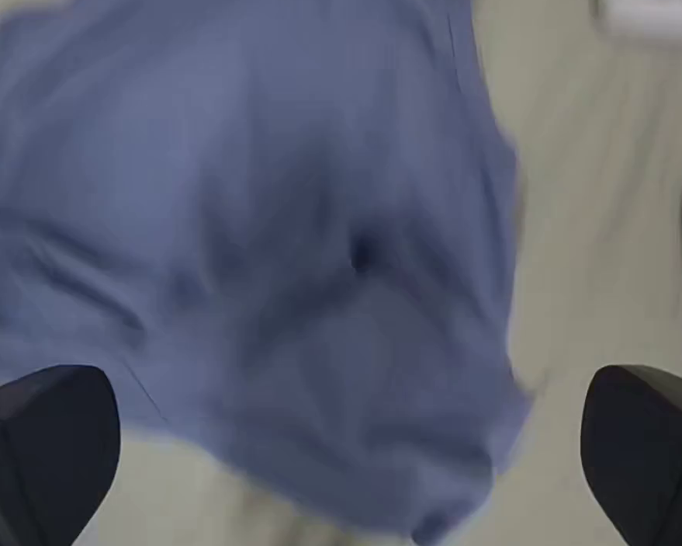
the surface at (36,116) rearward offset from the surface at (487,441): 4.1 in
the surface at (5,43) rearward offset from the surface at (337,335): 5.4 in
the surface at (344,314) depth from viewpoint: 9.5 in
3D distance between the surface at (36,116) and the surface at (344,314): 12.8 in
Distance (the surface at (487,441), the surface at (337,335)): 3.8 in
